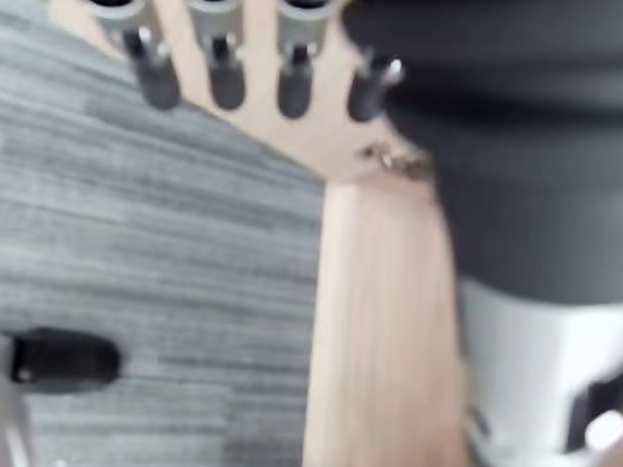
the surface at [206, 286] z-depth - 0.61 m.
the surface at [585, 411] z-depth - 0.06 m.
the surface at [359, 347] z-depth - 0.63 m.
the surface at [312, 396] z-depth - 0.65 m.
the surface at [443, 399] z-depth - 0.69 m.
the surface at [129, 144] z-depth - 0.59 m.
